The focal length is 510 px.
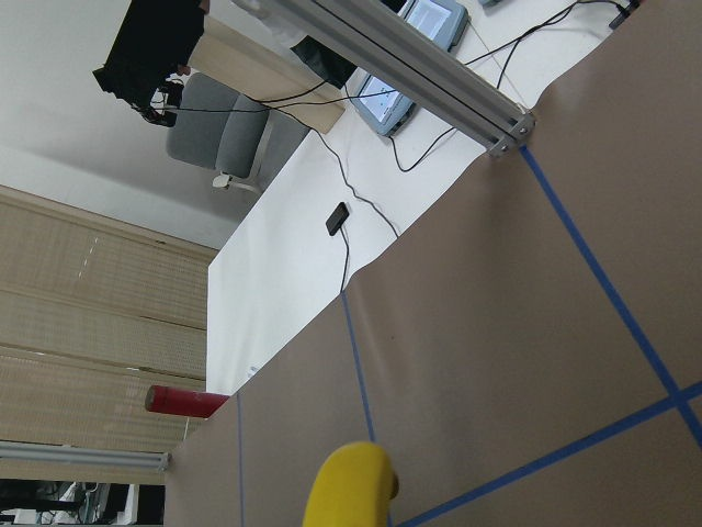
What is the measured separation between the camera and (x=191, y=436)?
1.265 m

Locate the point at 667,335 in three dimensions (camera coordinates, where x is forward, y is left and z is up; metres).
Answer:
(0.468, -0.293, -0.068)

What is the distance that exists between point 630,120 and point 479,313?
0.280m

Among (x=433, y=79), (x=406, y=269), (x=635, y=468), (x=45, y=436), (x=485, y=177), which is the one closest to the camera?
(x=635, y=468)

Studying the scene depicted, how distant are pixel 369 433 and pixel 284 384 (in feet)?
0.914

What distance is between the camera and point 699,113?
500mm

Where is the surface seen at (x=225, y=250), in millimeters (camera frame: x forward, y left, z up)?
(1729, 430, 37)

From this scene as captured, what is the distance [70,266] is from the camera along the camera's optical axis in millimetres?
2147

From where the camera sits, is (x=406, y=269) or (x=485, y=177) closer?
(x=485, y=177)

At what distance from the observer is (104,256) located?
2276 millimetres

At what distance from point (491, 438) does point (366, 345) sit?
10.83 inches

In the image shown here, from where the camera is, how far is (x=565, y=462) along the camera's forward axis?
1.677ft

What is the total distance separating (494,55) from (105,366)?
1.769 m

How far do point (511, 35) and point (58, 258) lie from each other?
6.551 ft

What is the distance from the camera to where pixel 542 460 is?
53.1 cm

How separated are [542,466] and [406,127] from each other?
748 mm

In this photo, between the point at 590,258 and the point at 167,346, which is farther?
the point at 167,346

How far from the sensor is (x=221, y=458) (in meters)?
1.106

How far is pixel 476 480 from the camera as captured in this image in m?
0.587

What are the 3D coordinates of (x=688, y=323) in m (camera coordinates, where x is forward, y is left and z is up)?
(0.458, -0.306, -0.056)

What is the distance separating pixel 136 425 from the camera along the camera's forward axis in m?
1.892

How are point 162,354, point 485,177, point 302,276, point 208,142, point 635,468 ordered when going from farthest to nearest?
point 208,142, point 162,354, point 302,276, point 485,177, point 635,468

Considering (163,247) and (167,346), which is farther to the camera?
(163,247)
